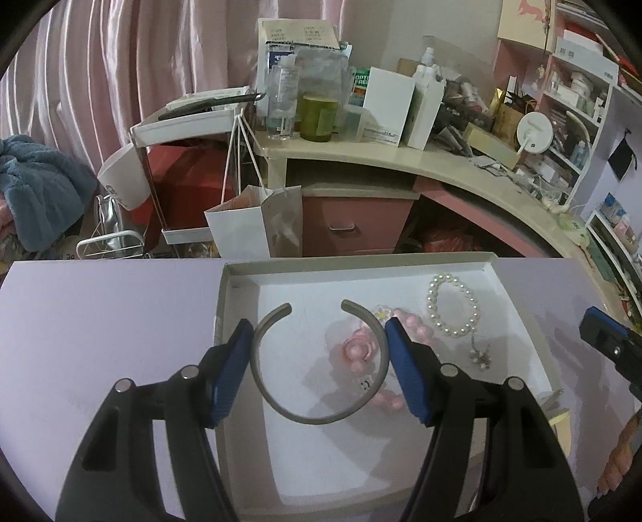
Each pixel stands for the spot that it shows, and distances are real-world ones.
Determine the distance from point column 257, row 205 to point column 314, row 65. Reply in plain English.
The distance is about 32.8cm.
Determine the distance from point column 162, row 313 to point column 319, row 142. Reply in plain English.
The distance is about 44.4cm.
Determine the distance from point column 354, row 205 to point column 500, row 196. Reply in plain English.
The distance is about 38.8cm.
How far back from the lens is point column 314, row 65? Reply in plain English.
39.5cm, roughly.
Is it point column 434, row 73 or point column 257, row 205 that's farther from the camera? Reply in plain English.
Point column 434, row 73 is more distant.
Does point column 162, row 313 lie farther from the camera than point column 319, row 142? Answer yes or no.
no
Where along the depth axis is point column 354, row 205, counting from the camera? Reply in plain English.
Depth: 58.3cm.
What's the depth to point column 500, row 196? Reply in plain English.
It's 48.4cm away.
